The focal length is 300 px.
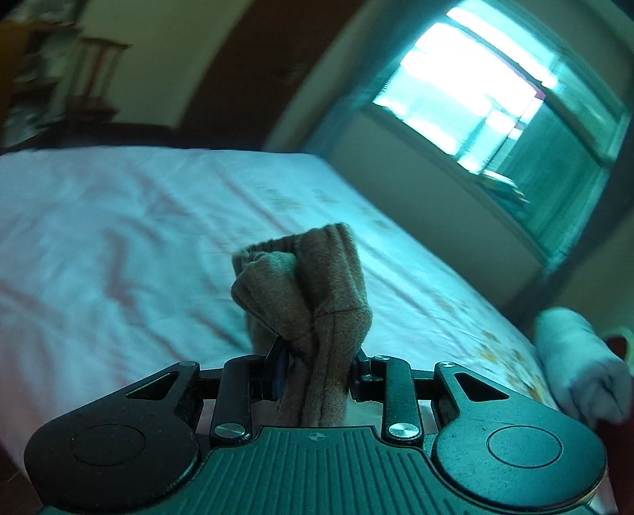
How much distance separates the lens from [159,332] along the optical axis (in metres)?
0.243

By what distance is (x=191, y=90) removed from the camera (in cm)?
176.1

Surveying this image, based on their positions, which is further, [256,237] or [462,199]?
[462,199]

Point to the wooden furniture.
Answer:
(97, 75)

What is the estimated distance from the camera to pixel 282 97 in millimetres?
1663

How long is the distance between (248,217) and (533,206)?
2185mm

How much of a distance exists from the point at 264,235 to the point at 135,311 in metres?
0.301

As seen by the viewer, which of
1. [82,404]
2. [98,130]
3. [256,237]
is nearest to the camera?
[82,404]

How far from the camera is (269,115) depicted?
1722 mm

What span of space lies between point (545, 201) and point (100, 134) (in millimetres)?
3041

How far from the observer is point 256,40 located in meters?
1.539

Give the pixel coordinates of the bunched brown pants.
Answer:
[305,293]

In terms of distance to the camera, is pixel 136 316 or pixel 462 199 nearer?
pixel 136 316

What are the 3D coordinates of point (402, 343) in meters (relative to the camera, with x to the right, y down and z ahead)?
(0.151, 0.120, 0.483)

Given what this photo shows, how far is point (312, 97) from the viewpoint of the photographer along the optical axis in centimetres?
162.1

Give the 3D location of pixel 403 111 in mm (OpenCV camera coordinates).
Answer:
(584, -1071, 1669)

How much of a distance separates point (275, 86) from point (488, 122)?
56.35 inches

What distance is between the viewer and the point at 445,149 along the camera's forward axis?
1.668 metres

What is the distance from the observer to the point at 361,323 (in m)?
0.117
